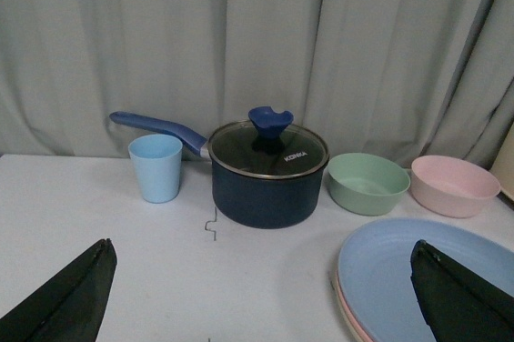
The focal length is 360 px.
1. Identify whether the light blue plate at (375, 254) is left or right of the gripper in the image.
My answer: right.
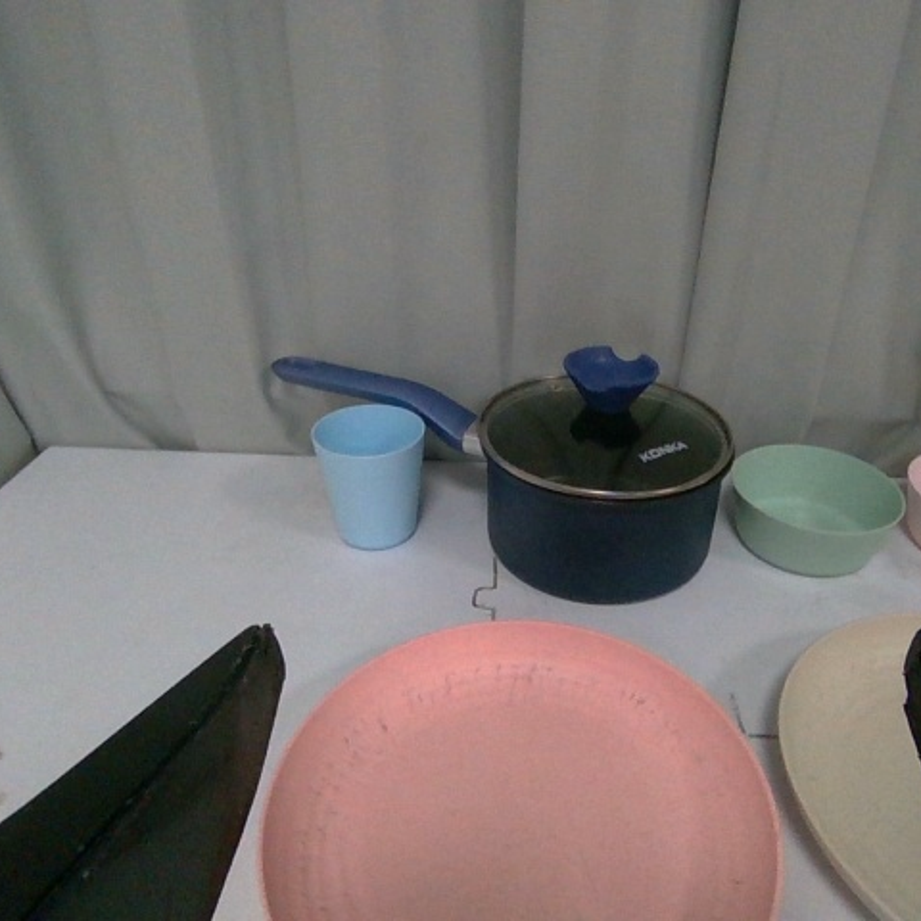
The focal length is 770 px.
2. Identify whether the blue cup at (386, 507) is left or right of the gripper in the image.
My answer: left.
